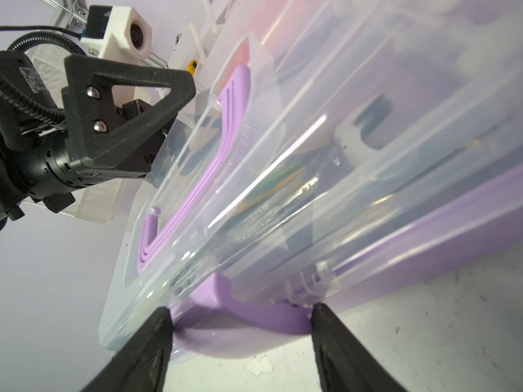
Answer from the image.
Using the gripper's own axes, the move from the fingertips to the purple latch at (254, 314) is 0.5 centimeters right, 1.4 centimeters up and 0.8 centimeters back.
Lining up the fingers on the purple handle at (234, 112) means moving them 0.3 centimeters left and 7.7 centimeters up.
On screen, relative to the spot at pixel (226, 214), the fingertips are lower.
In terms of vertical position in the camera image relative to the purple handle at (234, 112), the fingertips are further down.
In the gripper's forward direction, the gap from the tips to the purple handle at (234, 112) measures 2.0 centimeters.
